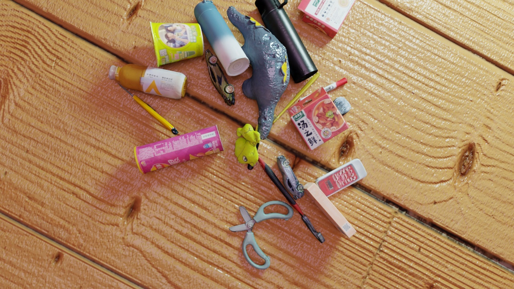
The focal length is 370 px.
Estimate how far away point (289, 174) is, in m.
0.925
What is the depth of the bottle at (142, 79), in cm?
93.5
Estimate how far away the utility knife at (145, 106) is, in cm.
93.8
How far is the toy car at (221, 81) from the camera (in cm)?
95.0
